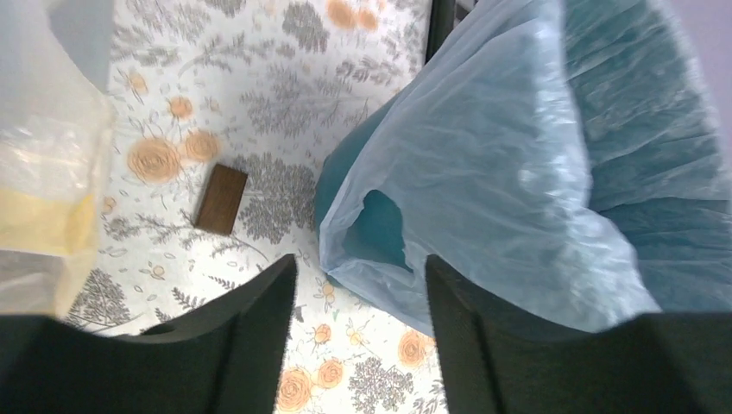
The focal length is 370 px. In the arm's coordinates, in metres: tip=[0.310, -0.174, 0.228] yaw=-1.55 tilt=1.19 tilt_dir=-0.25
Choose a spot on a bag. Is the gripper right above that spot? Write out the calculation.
Bag: at (54, 107)
Going straight down, the gripper lands at: (225, 280)
Error right in the picture ≈ -0.113 m
Error up in the picture ≈ 0.063 m
Picture right, in the arm's axes = (cos(yaw), sin(yaw)) = (cos(-1.55), sin(-1.55)) = (0.021, -1.000)
Picture up, in the arm's axes = (-sin(yaw), cos(yaw)) = (1.000, 0.021)
Move = error right × picture right + error up × picture up = -0.113 × (0.021, -1.000) + 0.063 × (1.000, 0.021) = (0.061, 0.114) m
Goal = tip + move = (0.310, -0.174) + (0.061, 0.114) = (0.371, -0.060) m
Length of the move = √(0.061² + 0.114²) = 0.129 m
Lined up (within 0.02 m)? 0.129 ≥ 0.02, so no
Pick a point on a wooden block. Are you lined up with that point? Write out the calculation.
Wooden block: at (227, 180)
Going straight down, the gripper lands at: (225, 280)
Error right in the picture ≈ -0.009 m
Error up in the picture ≈ 0.086 m
Picture right, in the arm's axes = (cos(yaw), sin(yaw)) = (cos(-1.55), sin(-1.55)) = (0.021, -1.000)
Picture up, in the arm's axes = (-sin(yaw), cos(yaw)) = (1.000, 0.021)
Move = error right × picture right + error up × picture up = -0.009 × (0.021, -1.000) + 0.086 × (1.000, 0.021) = (0.086, 0.011) m
Goal = tip + move = (0.310, -0.174) + (0.086, 0.011) = (0.396, -0.163) m
Length of the move = √(0.086² + 0.011²) = 0.087 m
Lined up (within 0.02 m)? 0.087 ≥ 0.02, so no
